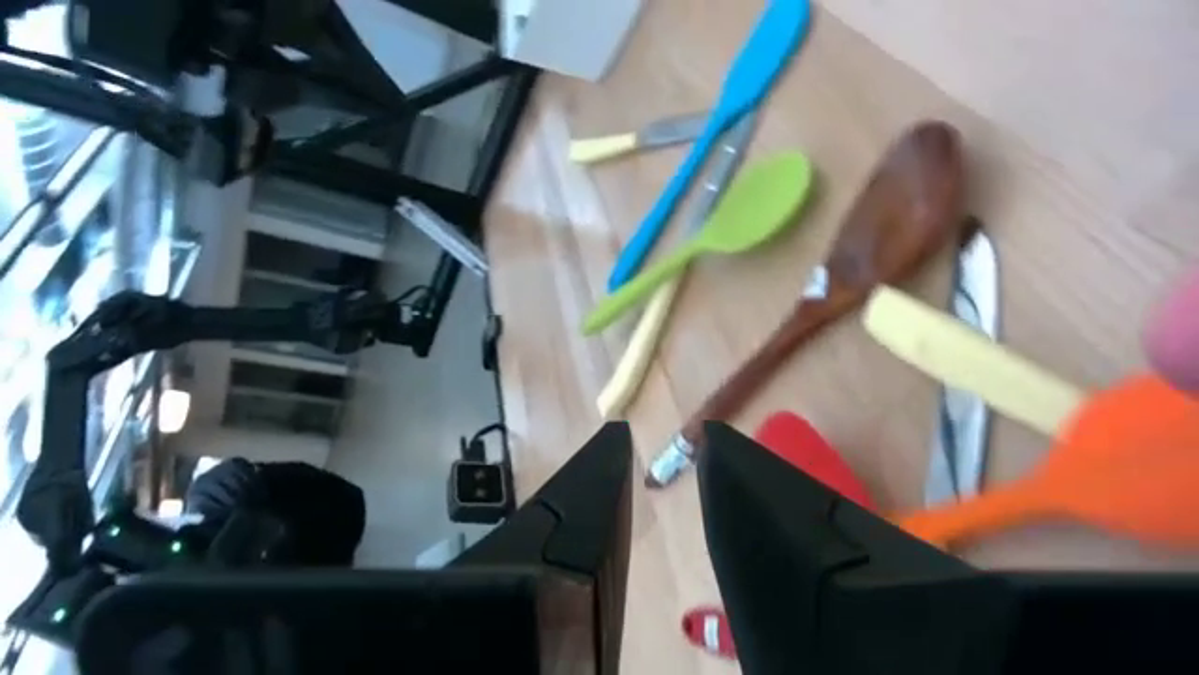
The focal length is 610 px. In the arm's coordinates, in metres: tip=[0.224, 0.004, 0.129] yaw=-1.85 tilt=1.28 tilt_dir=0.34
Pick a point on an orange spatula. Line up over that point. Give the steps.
Orange spatula: at (1108, 460)
Where the gripper would land: (1042, 521)
Error right in the picture: about 0.022 m
Error up in the picture: about 0.008 m
Picture right, in the arm's axes = (cos(yaw), sin(yaw)) = (cos(-1.85), sin(-1.85)) = (-0.276, -0.961)
Picture up, in the arm's axes = (-sin(yaw), cos(yaw)) = (0.961, -0.276)
Move = error right * picture right + error up * picture up = 0.022 * (-0.276, -0.961) + 0.008 * (0.961, -0.276) = (0.002, -0.023) m
Goal = tip + move = (0.224, 0.004) + (0.002, -0.023) = (0.226, -0.019) m
Length of the move = sqrt(0.002^2 + (-0.023)^2) = 0.023 m
Lined up before moving (within 0.02 m)? 0.023 >= 0.02, so no
